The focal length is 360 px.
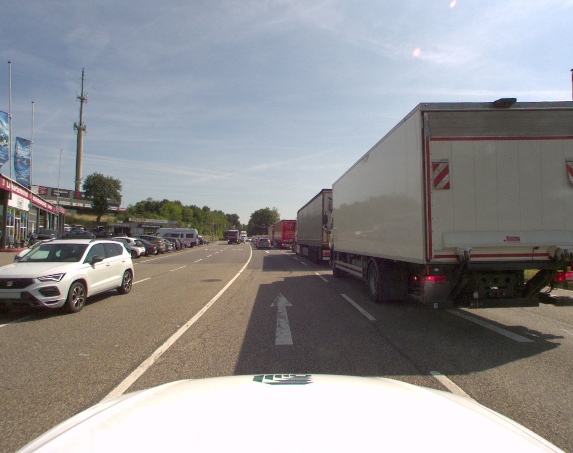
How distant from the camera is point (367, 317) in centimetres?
696

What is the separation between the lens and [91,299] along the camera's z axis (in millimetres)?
8275

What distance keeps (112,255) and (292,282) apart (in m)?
5.98

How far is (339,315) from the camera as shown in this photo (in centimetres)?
711

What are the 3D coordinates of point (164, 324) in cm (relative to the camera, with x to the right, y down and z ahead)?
(-220, 175, 638)

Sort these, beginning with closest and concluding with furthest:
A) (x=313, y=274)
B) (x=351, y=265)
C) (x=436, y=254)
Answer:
1. (x=436, y=254)
2. (x=351, y=265)
3. (x=313, y=274)

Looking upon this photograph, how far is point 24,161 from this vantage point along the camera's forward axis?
29.2 meters

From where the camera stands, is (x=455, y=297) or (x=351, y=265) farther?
(x=351, y=265)

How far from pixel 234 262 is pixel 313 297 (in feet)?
47.0

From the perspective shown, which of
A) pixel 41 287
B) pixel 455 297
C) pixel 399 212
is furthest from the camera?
pixel 41 287

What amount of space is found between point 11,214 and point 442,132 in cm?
2929

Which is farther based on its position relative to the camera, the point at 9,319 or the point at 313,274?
the point at 313,274

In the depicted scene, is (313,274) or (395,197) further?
(313,274)

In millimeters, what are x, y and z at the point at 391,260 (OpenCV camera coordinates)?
(2443, 793, 8405)

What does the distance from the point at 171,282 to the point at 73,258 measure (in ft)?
11.4

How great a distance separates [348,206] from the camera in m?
11.0

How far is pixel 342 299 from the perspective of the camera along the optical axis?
29.5 ft

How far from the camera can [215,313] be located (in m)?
7.27

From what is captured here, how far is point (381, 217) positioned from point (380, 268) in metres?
1.30

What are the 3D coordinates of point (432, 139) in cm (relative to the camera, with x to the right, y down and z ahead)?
(214, -125, 533)

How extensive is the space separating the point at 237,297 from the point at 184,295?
1.61 m

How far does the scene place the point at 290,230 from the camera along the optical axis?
1898 inches

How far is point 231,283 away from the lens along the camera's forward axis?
1234cm
